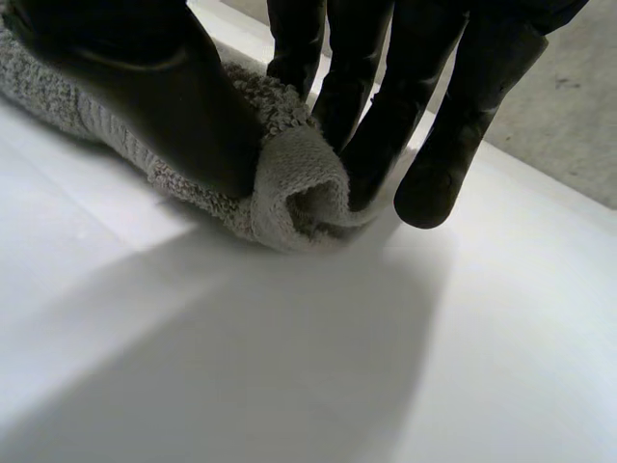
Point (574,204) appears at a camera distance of 44 centimeters.
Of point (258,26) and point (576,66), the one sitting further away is point (258,26).
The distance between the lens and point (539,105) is 50 centimeters.
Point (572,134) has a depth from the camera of 49 centimeters.
